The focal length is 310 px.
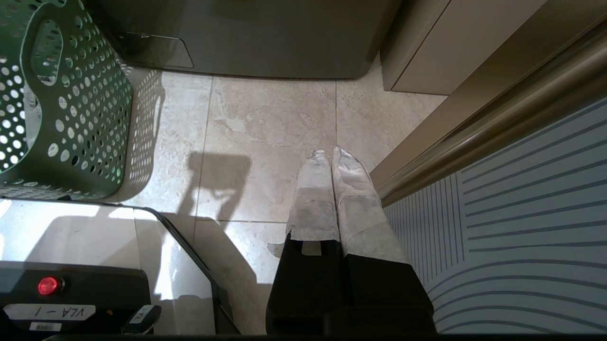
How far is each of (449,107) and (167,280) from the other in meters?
0.45

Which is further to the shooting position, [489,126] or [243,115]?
[243,115]

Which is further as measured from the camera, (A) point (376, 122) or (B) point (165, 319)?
(A) point (376, 122)

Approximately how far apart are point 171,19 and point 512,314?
72.5 centimetres

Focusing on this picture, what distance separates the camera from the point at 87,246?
452 millimetres

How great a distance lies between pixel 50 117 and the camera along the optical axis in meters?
0.46

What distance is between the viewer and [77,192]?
584 millimetres

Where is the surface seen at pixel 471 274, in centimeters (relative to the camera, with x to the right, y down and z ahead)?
(16.1, 10.2, 29.0)

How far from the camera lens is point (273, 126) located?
2.630 ft

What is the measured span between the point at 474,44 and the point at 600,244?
1.979 feet

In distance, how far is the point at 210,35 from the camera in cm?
66.3

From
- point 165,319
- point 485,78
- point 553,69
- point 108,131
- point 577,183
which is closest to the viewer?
point 553,69

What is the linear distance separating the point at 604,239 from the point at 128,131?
0.86 meters

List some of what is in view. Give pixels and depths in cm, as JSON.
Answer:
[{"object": "dark green laundry basket", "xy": [62, 103], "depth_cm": 48.5}, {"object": "brass rail", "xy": [493, 121], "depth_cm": 16.0}, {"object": "red button", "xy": [48, 285], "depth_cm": 42.9}]

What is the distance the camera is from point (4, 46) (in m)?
0.65

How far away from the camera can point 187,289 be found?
17.83 inches

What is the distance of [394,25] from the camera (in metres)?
0.74

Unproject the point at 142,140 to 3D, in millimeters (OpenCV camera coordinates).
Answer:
(-409, -72, 762)
